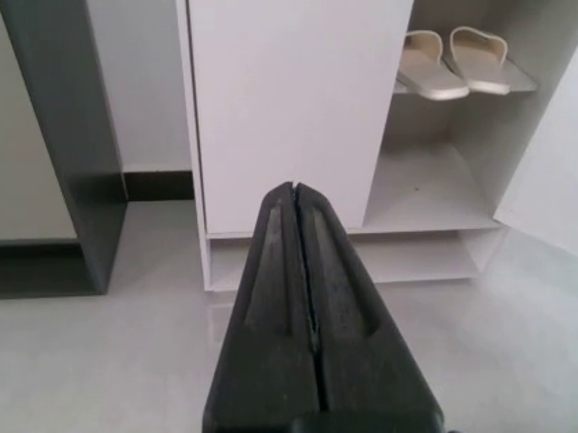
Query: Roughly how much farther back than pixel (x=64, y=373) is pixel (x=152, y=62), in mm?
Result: approximately 103 mm
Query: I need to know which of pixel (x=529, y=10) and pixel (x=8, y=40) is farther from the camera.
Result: pixel (x=529, y=10)
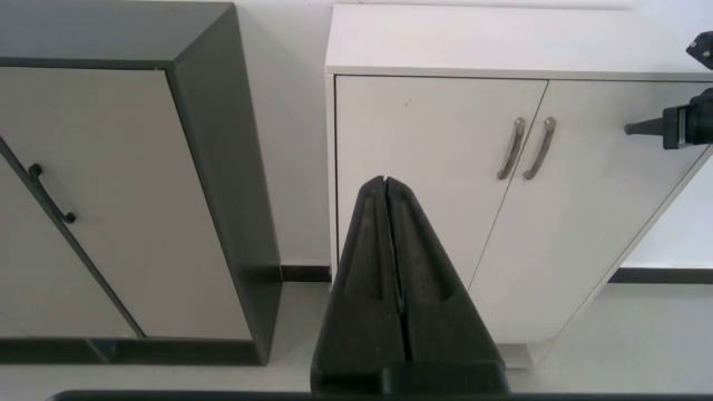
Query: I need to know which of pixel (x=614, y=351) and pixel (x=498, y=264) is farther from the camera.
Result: pixel (x=614, y=351)
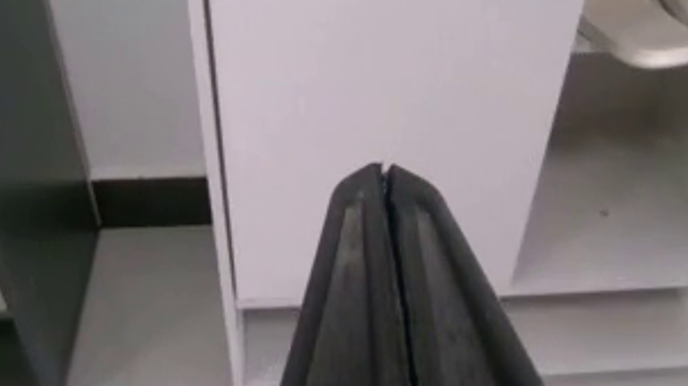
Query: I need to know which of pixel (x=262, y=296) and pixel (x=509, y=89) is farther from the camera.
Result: pixel (x=262, y=296)
